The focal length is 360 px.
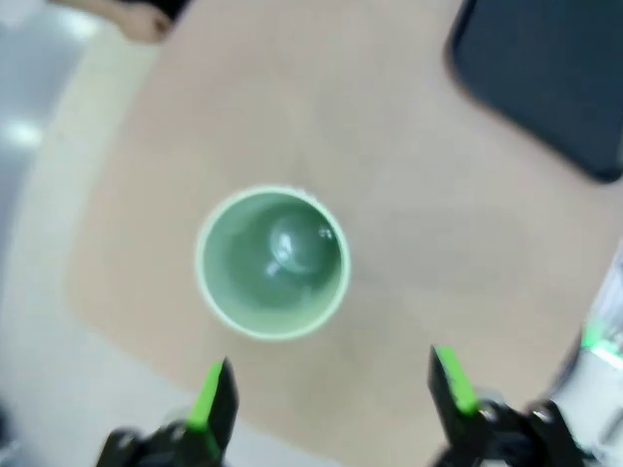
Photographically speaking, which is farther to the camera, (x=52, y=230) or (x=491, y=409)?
(x=52, y=230)

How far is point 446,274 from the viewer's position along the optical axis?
34.8cm

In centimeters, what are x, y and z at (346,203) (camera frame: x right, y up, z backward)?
(3.4, 3.0, -35.2)

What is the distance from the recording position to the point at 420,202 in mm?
346

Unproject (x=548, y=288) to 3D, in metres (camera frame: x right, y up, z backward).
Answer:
(0.264, -0.060, -0.339)

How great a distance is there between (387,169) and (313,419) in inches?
11.08

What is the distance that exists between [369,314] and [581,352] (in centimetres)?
41.3

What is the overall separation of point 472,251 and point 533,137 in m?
0.14

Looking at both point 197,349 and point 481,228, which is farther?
point 197,349

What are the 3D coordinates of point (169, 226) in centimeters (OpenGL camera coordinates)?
(-15.2, 0.8, -36.8)

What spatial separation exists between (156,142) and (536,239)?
425 mm

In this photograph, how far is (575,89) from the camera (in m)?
0.32

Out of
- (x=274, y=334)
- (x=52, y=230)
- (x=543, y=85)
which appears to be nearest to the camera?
(x=274, y=334)

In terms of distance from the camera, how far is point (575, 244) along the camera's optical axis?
0.33 m

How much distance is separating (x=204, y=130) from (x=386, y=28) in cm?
22.2

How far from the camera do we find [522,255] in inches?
13.39

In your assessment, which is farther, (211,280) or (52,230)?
(52,230)

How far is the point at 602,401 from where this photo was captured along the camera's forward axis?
1.209 ft

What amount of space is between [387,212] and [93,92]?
4.531 ft

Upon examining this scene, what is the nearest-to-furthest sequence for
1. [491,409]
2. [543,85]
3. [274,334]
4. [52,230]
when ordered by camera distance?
1. [491,409]
2. [274,334]
3. [543,85]
4. [52,230]

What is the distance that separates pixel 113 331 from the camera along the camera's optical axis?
382 mm

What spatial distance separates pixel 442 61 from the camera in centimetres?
33.6

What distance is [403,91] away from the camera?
13.44 inches
